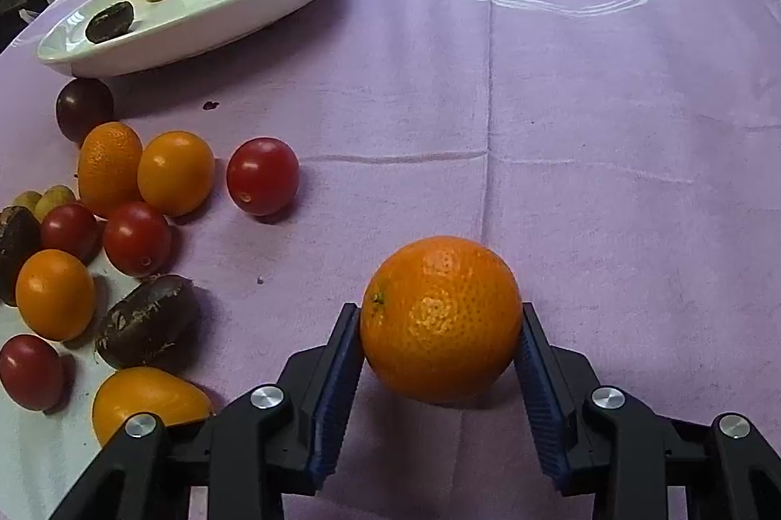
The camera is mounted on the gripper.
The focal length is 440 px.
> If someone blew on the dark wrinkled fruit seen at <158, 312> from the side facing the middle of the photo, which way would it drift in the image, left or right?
Left.
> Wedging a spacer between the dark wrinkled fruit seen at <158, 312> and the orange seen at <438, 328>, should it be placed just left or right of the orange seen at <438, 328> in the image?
Left.
